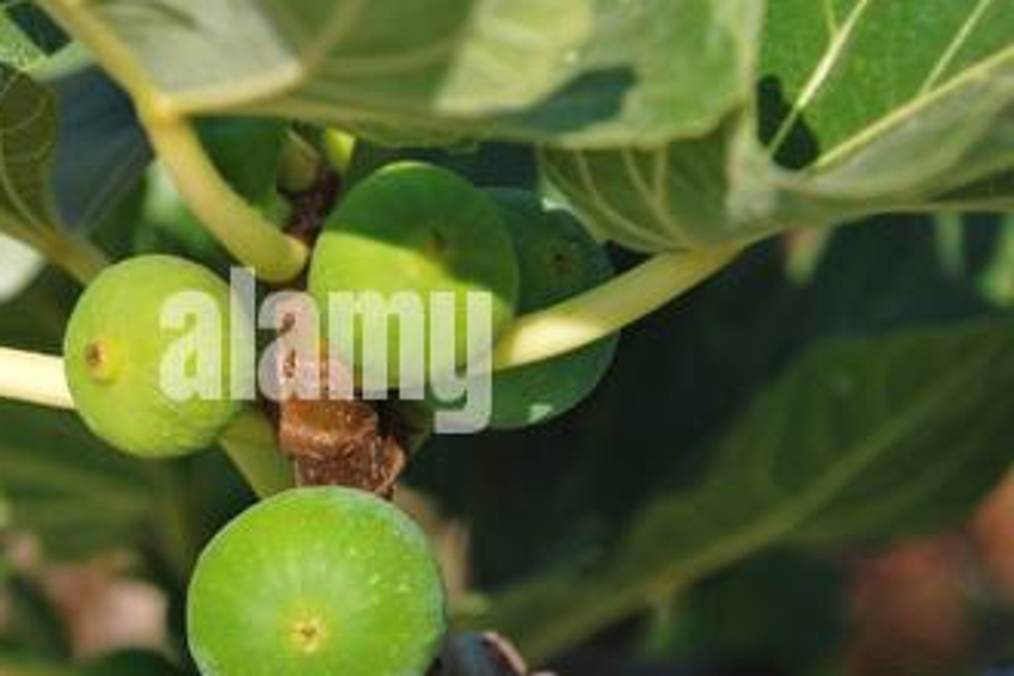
| depth to the unripe green fig seen at (314, 609) | 19.9 inches |
| the spot at (471, 231) z-depth | 20.0 inches |
| camera-to-spot at (849, 69) distance | 21.2 inches |
| the spot at (447, 379) depth | 20.7 inches |
| Euclidean the unripe green fig seen at (314, 609)–the spot at (447, 379) | 1.7 inches |
| spatial distance the spot at (496, 379) to the spot at (849, 69) | 2.9 inches |
| measured depth of the spot at (496, 379) | 21.1 inches |
